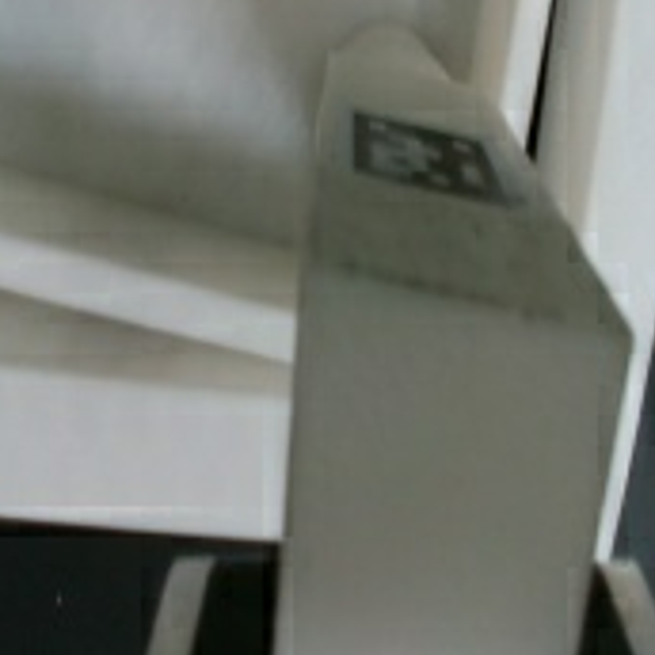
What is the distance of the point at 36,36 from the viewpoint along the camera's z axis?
13.7cm

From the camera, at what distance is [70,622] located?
0.175 m

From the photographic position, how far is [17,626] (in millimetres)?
174

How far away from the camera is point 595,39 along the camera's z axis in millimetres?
120

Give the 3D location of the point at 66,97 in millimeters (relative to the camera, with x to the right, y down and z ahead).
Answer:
(-59, -30, 140)

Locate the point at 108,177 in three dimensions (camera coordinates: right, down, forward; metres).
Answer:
(-0.051, -0.020, 0.144)

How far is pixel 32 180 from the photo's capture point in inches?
5.52

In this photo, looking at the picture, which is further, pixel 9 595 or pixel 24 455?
pixel 9 595

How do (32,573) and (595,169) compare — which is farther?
(32,573)

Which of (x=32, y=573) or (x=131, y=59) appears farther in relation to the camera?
(x=32, y=573)

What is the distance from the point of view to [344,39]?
140mm

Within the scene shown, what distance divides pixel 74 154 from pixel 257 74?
0.143 ft

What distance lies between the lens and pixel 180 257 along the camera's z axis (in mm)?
134

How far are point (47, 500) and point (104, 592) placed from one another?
1.70 inches

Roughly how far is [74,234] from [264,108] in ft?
0.145

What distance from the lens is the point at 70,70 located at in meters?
0.139

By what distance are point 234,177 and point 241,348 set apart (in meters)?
0.029

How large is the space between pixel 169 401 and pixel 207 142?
0.119 feet

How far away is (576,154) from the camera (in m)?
0.125

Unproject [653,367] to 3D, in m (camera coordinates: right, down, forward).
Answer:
(0.092, 0.006, 0.166)

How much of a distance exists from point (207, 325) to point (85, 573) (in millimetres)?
71
